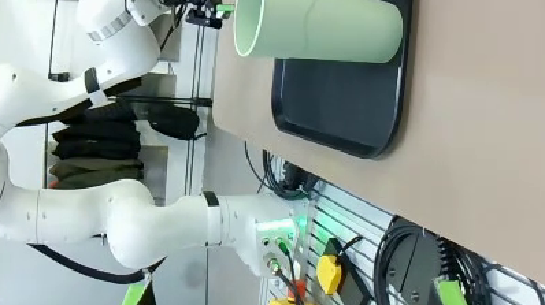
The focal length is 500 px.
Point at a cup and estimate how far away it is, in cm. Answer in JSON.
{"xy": [288, 15], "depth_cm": 43.3}
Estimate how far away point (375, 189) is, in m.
0.537
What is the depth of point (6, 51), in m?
3.777
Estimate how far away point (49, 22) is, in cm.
388.7
